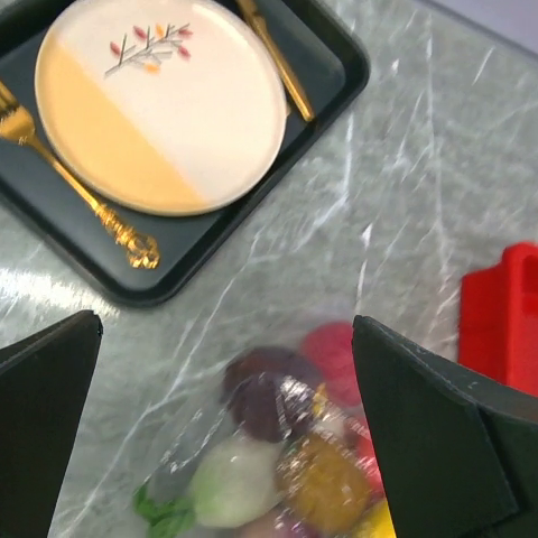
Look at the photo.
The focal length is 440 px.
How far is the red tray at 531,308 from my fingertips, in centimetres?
44 cm
